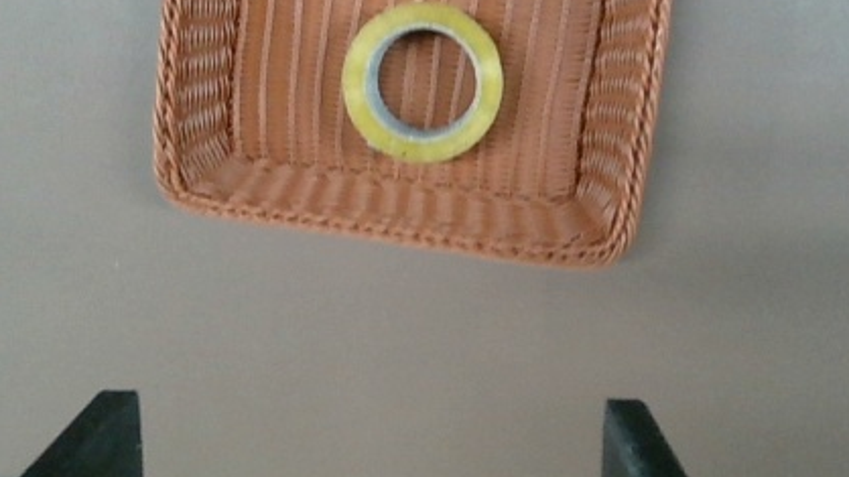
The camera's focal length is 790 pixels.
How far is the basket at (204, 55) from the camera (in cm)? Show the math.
Physical span ≈ 34.5 cm
Opposite edges: (162, 35), (660, 96)
Apparent span = sqrt((660 - 162)^2 + (96 - 35)^2) = 502 px
Distance from the camera = focal length * physical span / apparent span = 790 * 34.5 / 502 = 54.3 cm
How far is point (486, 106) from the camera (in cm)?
54.6
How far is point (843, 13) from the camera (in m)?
0.576
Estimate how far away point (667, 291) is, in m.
0.610
